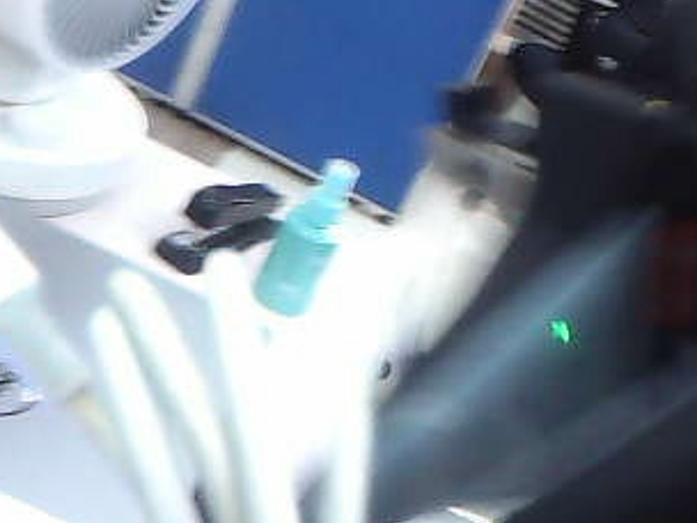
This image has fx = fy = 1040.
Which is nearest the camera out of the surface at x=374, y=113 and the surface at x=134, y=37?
surface at x=134, y=37
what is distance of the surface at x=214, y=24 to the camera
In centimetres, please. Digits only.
268.4
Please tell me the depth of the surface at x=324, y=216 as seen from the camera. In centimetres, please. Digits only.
75.1
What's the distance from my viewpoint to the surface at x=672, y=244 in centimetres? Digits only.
14.9
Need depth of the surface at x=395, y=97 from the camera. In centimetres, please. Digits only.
263.0
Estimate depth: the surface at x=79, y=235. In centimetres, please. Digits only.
72.7
